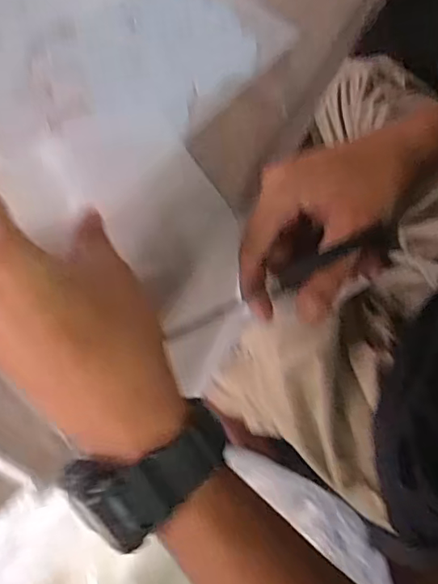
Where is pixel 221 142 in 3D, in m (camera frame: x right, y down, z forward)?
(0.002, -0.089, 0.330)

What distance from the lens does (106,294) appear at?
227 millimetres

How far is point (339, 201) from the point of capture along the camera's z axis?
0.290 metres

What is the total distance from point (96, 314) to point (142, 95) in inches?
7.11

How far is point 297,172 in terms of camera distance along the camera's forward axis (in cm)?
30.2

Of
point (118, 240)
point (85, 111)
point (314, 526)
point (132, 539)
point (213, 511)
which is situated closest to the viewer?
point (132, 539)

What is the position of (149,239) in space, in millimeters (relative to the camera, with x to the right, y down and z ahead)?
(-39, -30, 313)

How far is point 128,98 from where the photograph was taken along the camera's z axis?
345mm

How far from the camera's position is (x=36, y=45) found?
1.179ft

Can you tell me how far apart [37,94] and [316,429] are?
1.168ft

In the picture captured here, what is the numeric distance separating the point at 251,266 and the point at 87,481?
0.485ft

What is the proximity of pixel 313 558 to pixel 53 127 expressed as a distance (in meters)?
0.281

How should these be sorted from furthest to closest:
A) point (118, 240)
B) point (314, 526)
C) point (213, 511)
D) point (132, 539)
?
point (314, 526), point (118, 240), point (213, 511), point (132, 539)

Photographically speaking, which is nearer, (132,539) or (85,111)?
(132,539)

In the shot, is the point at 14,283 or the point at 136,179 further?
the point at 136,179

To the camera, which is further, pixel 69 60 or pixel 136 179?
pixel 69 60

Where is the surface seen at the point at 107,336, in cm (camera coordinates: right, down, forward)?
(-4.4, 1.7, 21.9)

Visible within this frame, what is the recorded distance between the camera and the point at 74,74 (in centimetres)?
35.3

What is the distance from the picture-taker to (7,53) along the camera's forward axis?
355mm

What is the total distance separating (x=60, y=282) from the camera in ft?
0.715

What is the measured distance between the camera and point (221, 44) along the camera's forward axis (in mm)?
344

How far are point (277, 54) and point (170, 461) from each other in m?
0.254

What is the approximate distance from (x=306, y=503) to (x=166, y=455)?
1.594ft
